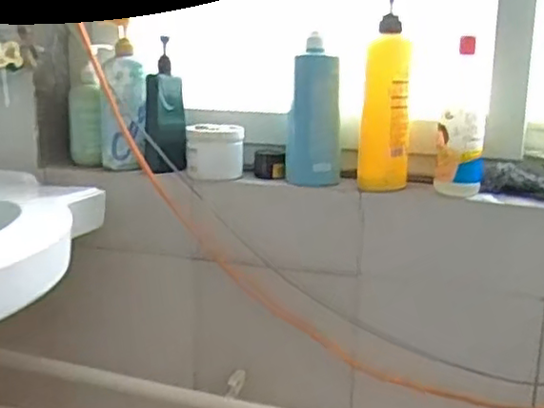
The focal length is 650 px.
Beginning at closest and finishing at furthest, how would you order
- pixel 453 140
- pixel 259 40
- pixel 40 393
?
1. pixel 453 140
2. pixel 259 40
3. pixel 40 393

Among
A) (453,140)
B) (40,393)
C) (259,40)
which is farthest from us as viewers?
(40,393)

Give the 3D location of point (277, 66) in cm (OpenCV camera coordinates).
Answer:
(0.8, -20.1, 95.3)

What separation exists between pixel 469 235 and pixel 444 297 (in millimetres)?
93

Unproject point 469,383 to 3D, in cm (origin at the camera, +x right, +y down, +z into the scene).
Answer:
(27.3, 24.9, 89.8)

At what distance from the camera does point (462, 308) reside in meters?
0.896

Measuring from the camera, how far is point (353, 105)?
2.991 feet

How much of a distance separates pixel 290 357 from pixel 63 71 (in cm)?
58.9

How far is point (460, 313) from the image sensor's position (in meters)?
0.897

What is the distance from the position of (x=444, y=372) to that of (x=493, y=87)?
0.406 metres

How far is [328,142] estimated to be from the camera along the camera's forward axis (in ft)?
3.027

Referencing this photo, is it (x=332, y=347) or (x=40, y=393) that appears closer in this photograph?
(x=332, y=347)

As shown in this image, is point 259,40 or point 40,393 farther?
point 40,393

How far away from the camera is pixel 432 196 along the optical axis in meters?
0.894

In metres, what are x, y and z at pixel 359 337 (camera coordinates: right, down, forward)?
(0.125, 0.191, 0.929)

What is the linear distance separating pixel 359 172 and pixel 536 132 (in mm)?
335

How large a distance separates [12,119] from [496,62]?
714 millimetres

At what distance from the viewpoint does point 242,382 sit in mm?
1005

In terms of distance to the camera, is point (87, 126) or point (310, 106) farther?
point (87, 126)

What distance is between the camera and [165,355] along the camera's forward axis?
106.8 cm

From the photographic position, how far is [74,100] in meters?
1.031

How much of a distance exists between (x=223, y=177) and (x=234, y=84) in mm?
148

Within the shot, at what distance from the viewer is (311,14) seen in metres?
0.912
